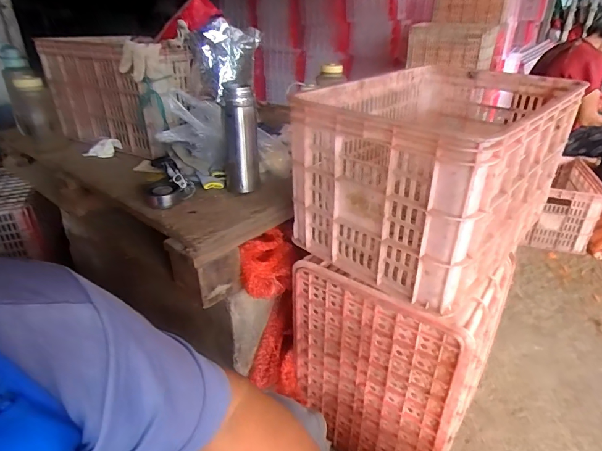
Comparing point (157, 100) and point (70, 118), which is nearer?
point (157, 100)

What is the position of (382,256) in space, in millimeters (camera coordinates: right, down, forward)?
(131, 50, 622)

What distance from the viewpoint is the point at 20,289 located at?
0.674 feet

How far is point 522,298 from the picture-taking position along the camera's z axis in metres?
1.414

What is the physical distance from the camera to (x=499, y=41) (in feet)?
7.677

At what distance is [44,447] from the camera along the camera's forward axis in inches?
7.91

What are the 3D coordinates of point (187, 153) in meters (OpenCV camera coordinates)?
(-0.257, -0.164, 0.883)

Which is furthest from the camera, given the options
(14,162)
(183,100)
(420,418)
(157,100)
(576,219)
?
(576,219)

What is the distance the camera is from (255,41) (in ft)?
3.350

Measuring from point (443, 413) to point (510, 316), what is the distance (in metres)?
0.789

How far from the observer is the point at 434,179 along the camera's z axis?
502 mm

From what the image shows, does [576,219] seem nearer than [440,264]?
No

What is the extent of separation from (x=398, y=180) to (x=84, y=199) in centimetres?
78.2

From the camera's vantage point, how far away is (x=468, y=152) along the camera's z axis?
1.510ft

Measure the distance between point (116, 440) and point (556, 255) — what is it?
5.877 feet

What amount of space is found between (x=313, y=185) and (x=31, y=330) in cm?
50.6

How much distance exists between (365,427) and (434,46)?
216.9cm

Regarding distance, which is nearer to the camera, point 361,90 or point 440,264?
point 440,264

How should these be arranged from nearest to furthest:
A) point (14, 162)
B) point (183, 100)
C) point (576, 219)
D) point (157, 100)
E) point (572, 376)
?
1. point (183, 100)
2. point (157, 100)
3. point (572, 376)
4. point (14, 162)
5. point (576, 219)

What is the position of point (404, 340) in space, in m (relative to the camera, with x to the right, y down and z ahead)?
(0.176, 0.195, 0.657)

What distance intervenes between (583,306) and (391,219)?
1.190 meters

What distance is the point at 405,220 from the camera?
0.563 metres

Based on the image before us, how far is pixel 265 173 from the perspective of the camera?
3.069 ft
